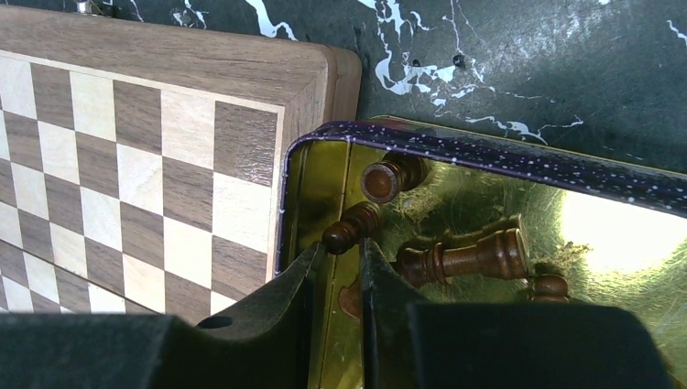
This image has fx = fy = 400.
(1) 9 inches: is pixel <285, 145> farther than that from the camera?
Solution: No.
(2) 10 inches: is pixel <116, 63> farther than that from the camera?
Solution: No.
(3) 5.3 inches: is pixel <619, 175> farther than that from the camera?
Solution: No.
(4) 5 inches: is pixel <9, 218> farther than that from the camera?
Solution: Yes.
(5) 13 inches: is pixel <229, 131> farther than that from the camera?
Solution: No.
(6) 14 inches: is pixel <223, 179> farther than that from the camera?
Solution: No.
